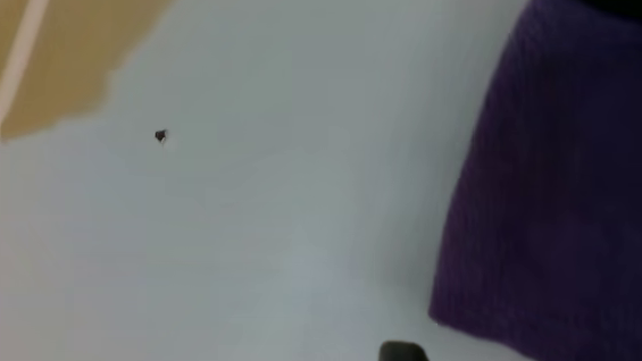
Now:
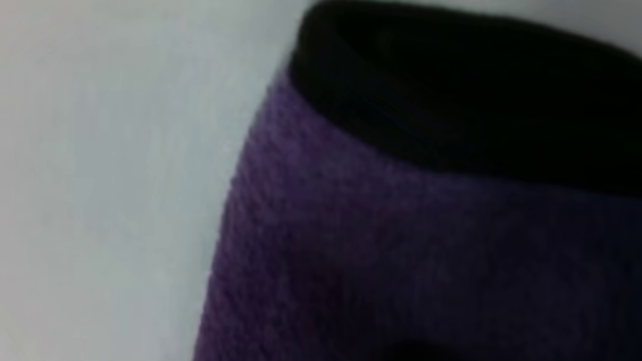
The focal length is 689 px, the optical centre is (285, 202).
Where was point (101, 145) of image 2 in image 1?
[415, 39]
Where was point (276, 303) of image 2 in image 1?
[505, 121]
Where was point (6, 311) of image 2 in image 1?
[348, 129]
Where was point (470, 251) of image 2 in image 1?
[617, 97]
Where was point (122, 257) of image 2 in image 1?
[416, 101]
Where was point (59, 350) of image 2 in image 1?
[373, 154]
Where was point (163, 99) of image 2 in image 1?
[451, 16]
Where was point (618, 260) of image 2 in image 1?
out of view
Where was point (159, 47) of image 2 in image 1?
out of view
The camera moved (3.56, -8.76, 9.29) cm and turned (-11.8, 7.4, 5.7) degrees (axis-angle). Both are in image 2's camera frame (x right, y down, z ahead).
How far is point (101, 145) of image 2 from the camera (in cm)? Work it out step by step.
Same point in image 1: (415, 39)
Lens distortion: small
Without the rotation = (415, 39) rotated by (11.8, -7.4, -5.7) degrees = (306, -126)
Shift in y = -126 − 145 = -271 px
Pixels from centre = -126 − 202 = -328 px
Depth = (focal length × move down − pixels from centre × move ahead) ÷ shift = (689 × (-8.76) − (-328) × 9.29) ÷ (-271) = (-6035.64 − (-3047.12)) ÷ (-271) = -2988.52 ÷ (-271) = 11.0 cm
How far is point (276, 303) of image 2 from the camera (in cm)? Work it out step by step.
Same point in image 1: (505, 121)
Lens distortion: small
Without the rotation = (505, 121) rotated by (11.8, -7.4, -5.7) degrees = (402, -41)
Shift in y = -41 − 303 = -344 px
Pixels from centre = -41 − 202 = -243 px
Depth = (focal length × move down − pixels from centre × move ahead) ÷ shift = (689 × (-8.76) − (-243) × 9.29) ÷ (-344) = (-6035.64 − (-2257.47)) ÷ (-344) = -3778.17 ÷ (-344) = 11.0 cm
